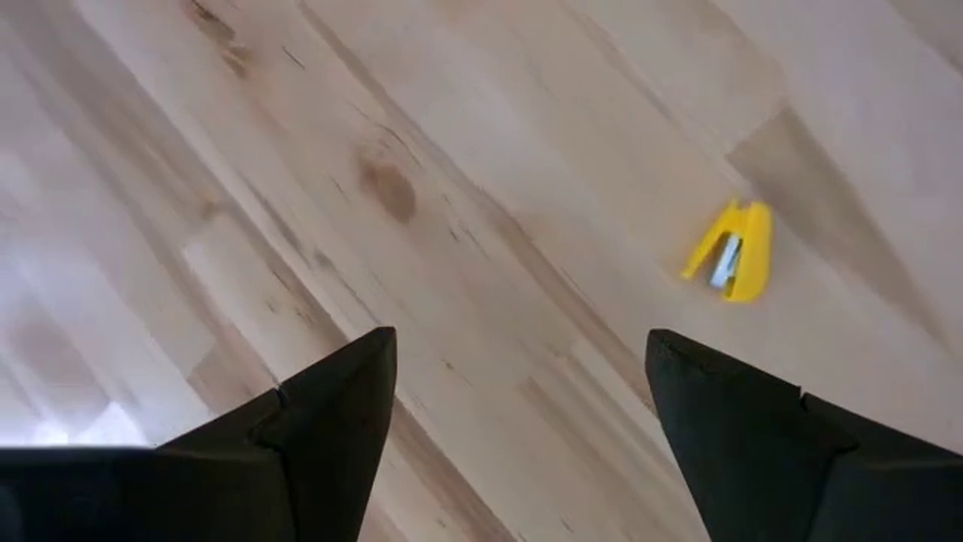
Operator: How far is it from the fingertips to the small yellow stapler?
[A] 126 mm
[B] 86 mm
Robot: [A] 126 mm
